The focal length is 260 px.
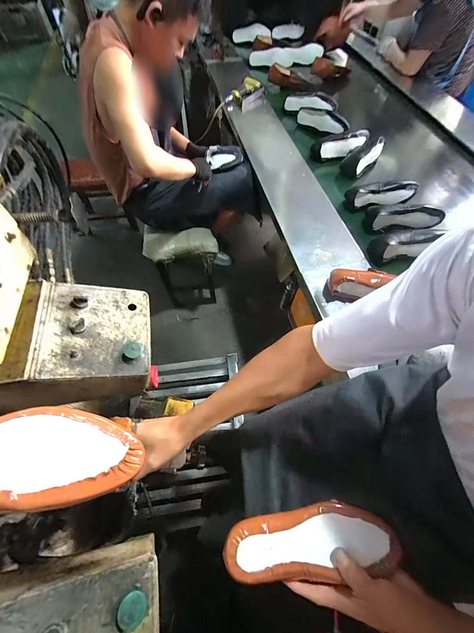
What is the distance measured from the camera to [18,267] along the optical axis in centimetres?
41.4

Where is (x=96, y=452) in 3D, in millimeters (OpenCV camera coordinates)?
(-146, 140, 265)

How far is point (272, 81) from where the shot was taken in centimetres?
137.1

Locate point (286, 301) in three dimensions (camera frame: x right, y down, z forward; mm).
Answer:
(275, -83, 1435)

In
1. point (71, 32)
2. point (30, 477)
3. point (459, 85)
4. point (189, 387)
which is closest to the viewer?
point (30, 477)

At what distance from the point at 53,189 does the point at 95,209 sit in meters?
1.555

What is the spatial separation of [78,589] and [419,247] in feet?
3.648

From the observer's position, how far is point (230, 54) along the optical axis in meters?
1.622

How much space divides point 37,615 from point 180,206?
115.9cm

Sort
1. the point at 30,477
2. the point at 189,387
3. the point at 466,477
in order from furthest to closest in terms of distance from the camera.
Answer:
the point at 189,387
the point at 466,477
the point at 30,477

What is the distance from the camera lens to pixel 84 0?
4.060 ft

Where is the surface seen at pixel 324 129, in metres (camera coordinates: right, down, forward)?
(0.418, -0.892, 1.227)

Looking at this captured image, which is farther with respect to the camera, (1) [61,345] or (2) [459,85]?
(2) [459,85]

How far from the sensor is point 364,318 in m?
0.291

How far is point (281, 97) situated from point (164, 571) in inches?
89.20

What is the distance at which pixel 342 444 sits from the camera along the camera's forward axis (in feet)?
1.551

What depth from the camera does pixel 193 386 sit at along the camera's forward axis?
1.086 metres

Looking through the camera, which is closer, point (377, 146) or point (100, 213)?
point (377, 146)

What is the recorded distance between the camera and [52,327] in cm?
54.7

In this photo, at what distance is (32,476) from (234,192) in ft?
3.638

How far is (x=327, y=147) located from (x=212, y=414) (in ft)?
3.819

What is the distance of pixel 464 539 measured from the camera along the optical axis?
364 millimetres

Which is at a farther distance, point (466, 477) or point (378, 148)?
point (378, 148)
